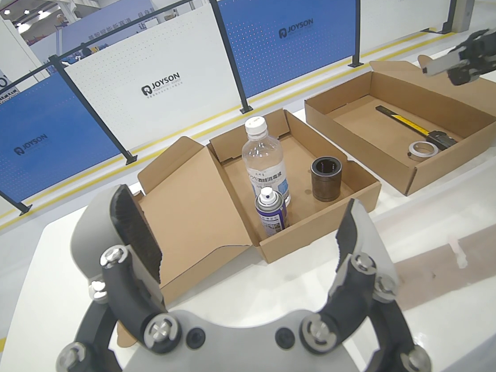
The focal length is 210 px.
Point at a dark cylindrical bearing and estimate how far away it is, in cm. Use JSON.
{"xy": [326, 169], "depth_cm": 37.7}
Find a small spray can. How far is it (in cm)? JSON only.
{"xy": [271, 205], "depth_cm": 30.2}
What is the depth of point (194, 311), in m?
0.330
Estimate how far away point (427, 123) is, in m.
0.454
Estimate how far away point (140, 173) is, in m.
0.529
